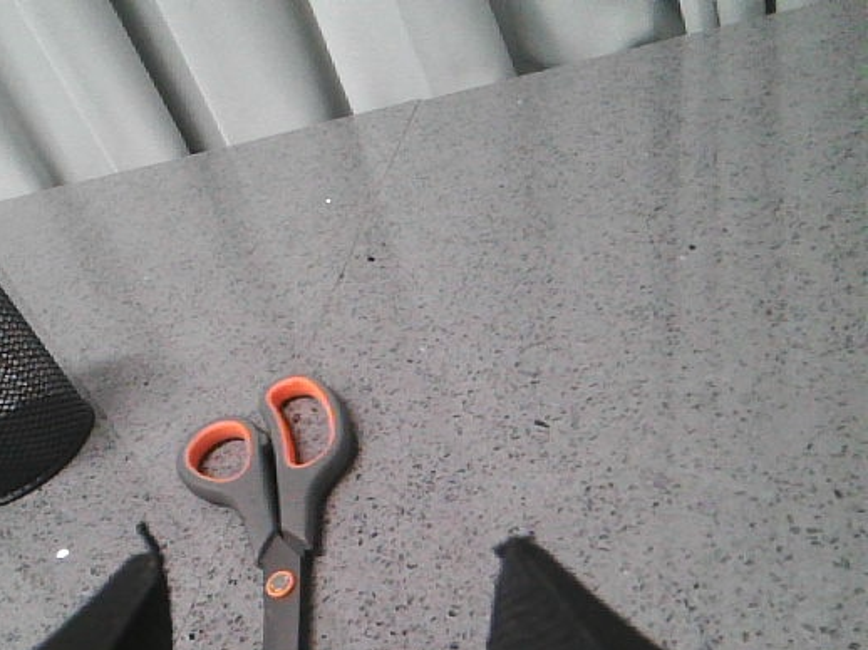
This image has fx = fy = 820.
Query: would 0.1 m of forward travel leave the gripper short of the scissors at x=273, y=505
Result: Yep
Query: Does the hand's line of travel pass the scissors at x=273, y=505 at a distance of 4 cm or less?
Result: Nope
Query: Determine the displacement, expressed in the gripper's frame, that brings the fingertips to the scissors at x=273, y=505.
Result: 0.023 m left / 0.089 m down / 0.191 m forward
